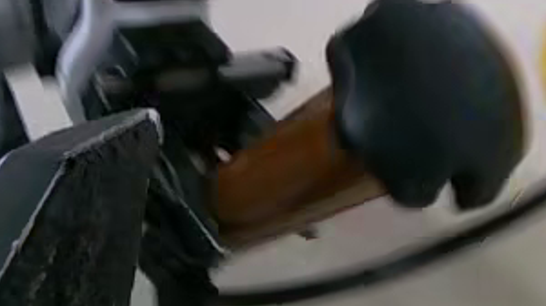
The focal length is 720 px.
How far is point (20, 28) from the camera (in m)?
0.317
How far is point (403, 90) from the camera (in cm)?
15.4
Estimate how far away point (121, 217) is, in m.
0.087
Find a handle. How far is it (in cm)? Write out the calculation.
Location: (295, 177)
Edges: (262, 140), (307, 225)
Size in pixels = √((307 − 262)² + (225 − 140)²) = 96 px
Real size ≈ 2.8 cm
Distance from the camera = focal length × real size / size in pixels = 720 × 2.8 / 96 = 21.0 cm
